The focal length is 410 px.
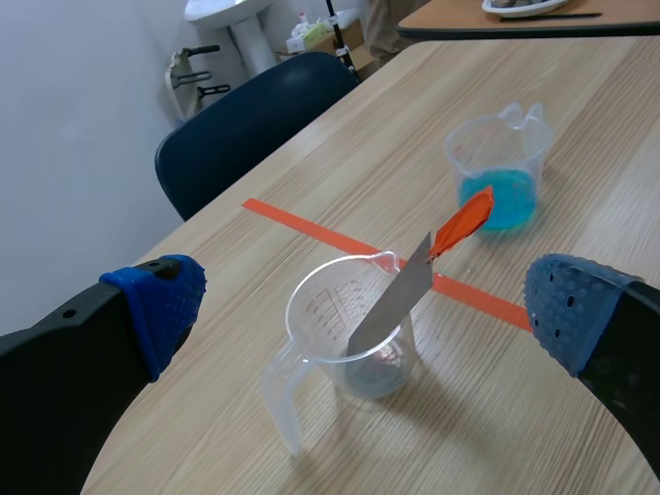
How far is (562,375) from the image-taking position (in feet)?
0.972

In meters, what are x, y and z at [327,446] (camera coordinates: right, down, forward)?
(-0.004, 0.149, 0.315)

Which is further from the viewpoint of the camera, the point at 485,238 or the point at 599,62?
the point at 599,62

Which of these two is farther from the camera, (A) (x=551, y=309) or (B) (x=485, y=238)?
(B) (x=485, y=238)

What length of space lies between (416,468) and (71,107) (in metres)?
1.788

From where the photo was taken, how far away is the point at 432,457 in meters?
0.286

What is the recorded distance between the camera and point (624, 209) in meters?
0.381

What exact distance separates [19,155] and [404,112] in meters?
1.349

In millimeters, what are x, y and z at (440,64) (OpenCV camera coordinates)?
(194, -344, 723)

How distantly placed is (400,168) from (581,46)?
14.46 inches

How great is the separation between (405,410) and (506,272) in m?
0.159

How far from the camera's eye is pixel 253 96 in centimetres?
73.9

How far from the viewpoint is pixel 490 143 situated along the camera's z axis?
1.394ft

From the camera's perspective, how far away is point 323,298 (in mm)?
337

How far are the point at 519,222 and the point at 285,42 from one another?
2.358 meters

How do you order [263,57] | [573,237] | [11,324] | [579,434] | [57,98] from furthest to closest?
[263,57]
[57,98]
[11,324]
[573,237]
[579,434]

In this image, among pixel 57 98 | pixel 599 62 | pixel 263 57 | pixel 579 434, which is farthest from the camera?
pixel 263 57

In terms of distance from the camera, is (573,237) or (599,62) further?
(599,62)

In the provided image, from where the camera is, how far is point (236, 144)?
72.4 cm

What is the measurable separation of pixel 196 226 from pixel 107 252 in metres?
1.260

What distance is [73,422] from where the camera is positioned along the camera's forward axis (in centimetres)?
7.2

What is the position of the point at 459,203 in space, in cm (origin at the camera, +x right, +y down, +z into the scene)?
(13.0, -5.4, 41.7)

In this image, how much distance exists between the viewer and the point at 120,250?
5.534 feet
